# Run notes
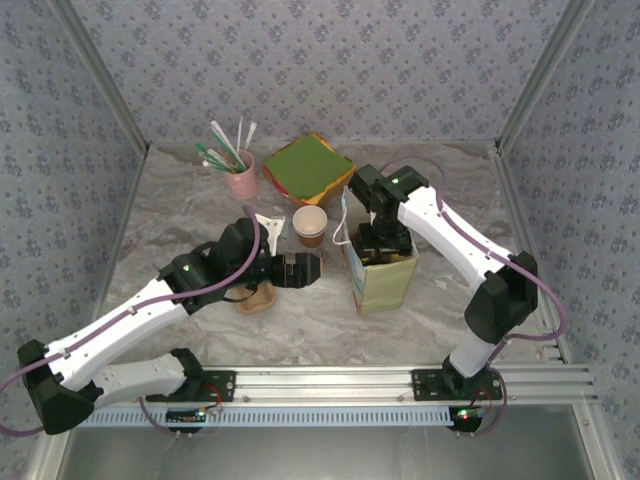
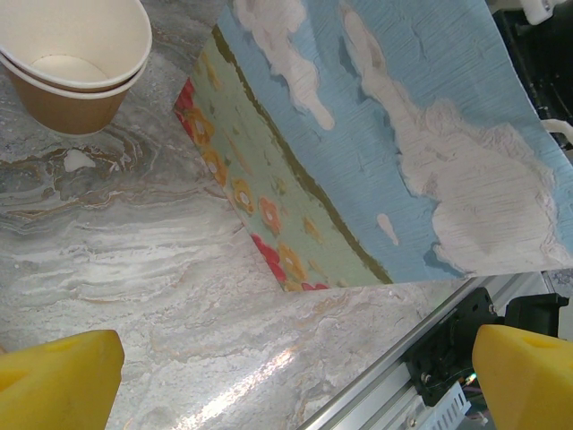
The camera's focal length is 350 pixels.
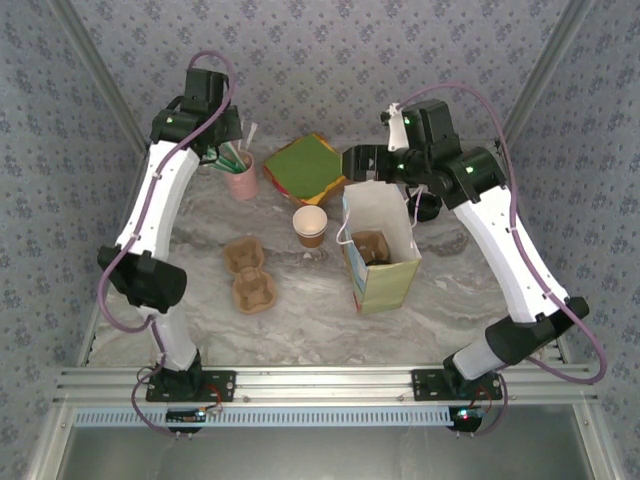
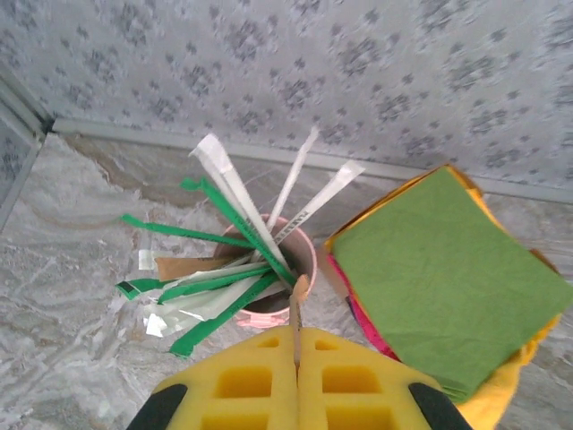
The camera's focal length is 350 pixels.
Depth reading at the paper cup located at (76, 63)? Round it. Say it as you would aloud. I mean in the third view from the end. Twenty-eight centimetres
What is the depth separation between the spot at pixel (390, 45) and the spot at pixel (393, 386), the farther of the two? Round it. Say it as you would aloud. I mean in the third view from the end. Twenty-five centimetres
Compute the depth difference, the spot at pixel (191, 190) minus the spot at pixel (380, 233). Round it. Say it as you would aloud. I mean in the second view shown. Twelve centimetres
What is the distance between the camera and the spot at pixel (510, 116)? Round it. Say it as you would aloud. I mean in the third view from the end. Thirteen centimetres
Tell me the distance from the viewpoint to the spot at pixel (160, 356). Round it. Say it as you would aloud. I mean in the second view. Twenty-eight centimetres
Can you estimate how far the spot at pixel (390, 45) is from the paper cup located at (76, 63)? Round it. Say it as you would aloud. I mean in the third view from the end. Twenty-five centimetres
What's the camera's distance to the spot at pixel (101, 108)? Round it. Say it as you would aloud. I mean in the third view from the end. Twenty-four centimetres
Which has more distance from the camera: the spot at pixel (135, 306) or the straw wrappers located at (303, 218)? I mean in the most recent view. The spot at pixel (135, 306)
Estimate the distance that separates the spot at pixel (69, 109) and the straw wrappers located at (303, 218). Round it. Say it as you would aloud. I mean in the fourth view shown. Forty-one centimetres
